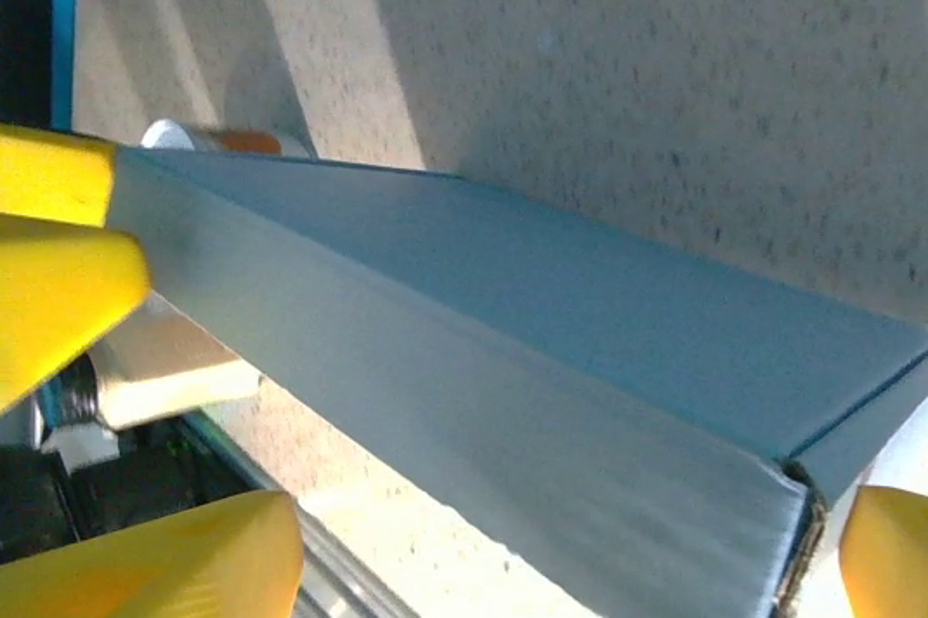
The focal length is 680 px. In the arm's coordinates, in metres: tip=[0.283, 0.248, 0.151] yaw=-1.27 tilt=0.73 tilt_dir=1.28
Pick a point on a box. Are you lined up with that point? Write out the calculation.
Box: at (519, 335)
Spot straight below the gripper: (588, 511)
Offset right in the picture ≈ -0.015 m
Offset up in the picture ≈ 0.023 m
Picture right, in the arm's axes = (cos(yaw), sin(yaw)) = (cos(-1.27), sin(-1.27)) = (0.296, -0.955)
Picture up, in the arm's axes = (-sin(yaw), cos(yaw)) = (0.955, 0.296)
Move = offset right * picture right + offset up * picture up = -0.015 * (0.296, -0.955) + 0.023 * (0.955, 0.296) = (0.018, 0.021) m
Target = tip + move = (0.283, 0.248) + (0.018, 0.021) = (0.301, 0.269) m
Length of the move = sqrt(0.018^2 + 0.021^2) = 0.028 m
Lined up (within 0.02 m)? 0.028 >= 0.02, so no
